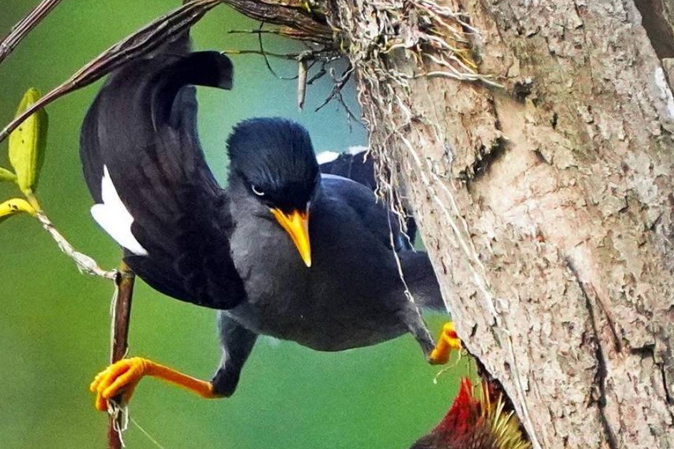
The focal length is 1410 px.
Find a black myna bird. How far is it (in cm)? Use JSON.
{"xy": [245, 227], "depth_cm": 49.0}
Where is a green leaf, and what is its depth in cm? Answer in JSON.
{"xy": [29, 143], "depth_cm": 46.9}
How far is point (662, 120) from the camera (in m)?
0.382
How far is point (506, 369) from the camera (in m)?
0.400
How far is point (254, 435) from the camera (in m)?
0.528
